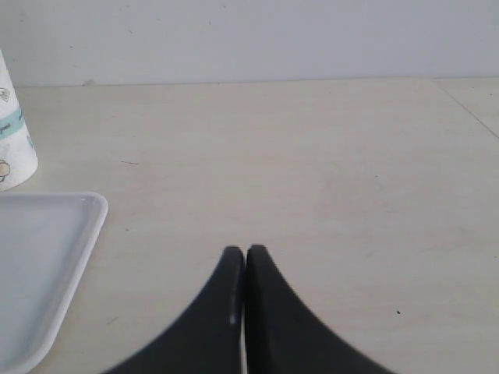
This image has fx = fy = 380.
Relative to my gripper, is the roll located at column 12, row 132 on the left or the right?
I'm going with left.

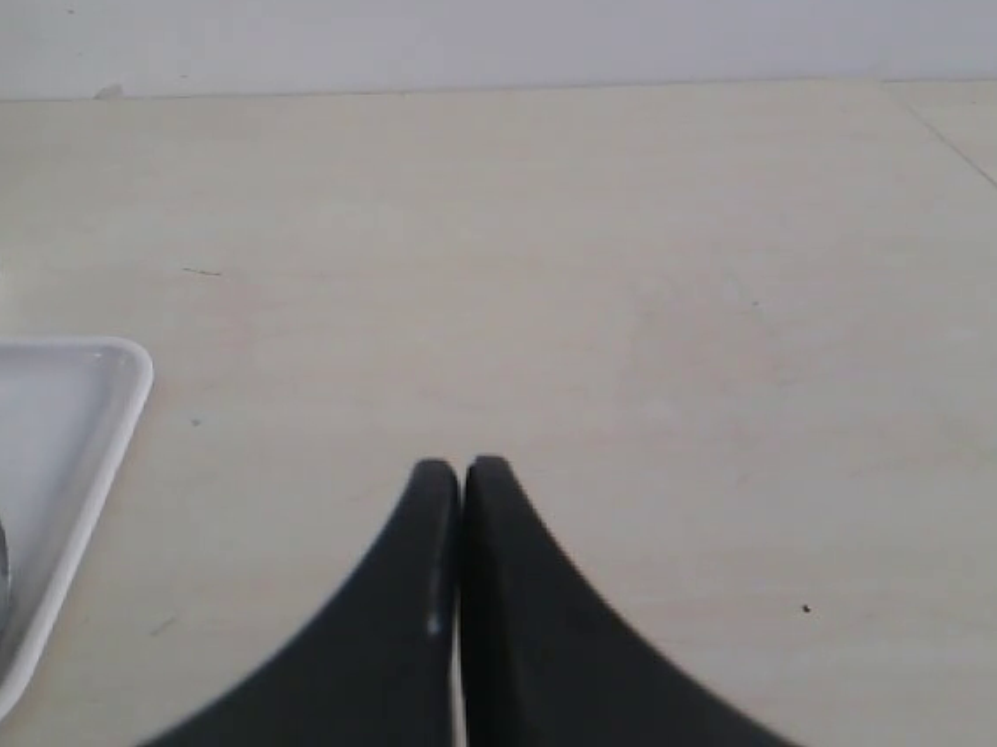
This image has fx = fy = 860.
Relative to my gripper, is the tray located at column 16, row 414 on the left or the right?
I'm going with left.

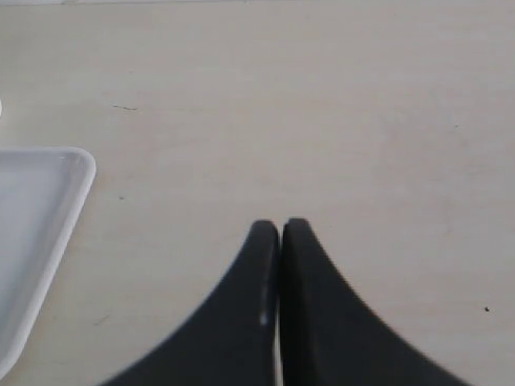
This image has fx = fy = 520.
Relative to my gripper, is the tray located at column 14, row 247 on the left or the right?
I'm going with left.

